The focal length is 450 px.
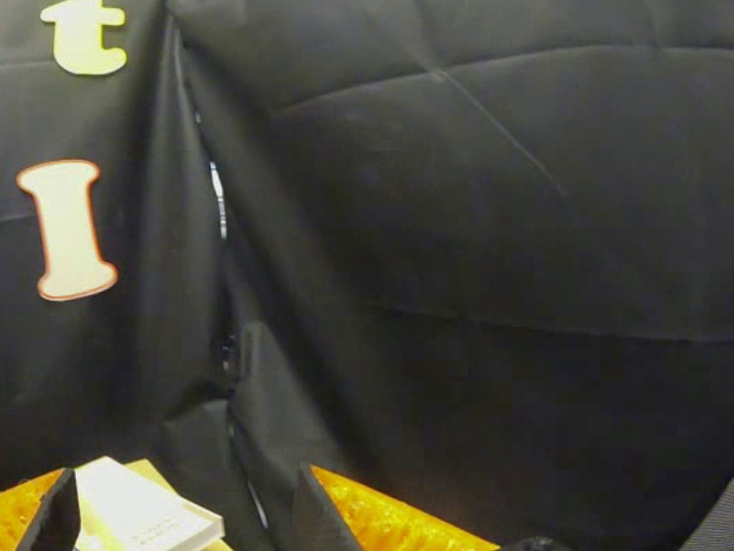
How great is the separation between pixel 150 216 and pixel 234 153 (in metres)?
0.24

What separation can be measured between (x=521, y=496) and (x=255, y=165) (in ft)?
2.68

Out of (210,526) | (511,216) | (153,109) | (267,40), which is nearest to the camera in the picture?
(210,526)

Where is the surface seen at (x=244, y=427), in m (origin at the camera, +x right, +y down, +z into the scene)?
(-0.253, 0.387, 0.898)

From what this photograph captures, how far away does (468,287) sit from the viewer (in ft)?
1.96

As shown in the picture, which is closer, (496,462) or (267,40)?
(496,462)

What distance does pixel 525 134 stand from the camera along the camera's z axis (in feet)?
1.66

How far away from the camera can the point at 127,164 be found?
2.648 ft

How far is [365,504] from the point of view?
11.5cm

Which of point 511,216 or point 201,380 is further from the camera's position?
point 201,380

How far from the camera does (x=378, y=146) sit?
0.63 meters

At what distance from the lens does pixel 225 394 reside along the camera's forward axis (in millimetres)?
925

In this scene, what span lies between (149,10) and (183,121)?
1.332 feet

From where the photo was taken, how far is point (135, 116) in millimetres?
818

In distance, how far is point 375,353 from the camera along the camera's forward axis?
0.72 meters

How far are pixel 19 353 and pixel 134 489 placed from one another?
15.02 inches

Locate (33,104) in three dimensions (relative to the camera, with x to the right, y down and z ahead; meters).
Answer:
(-0.611, -0.413, 0.618)

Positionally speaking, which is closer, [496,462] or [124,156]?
[496,462]

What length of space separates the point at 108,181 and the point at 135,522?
0.73 m

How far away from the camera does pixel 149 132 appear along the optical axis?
859mm

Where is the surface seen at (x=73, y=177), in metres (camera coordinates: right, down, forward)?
(-0.550, -0.233, 0.691)

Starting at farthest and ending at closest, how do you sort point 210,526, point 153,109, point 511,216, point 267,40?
point 153,109 > point 267,40 > point 511,216 > point 210,526

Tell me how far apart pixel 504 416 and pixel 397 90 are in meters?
0.53
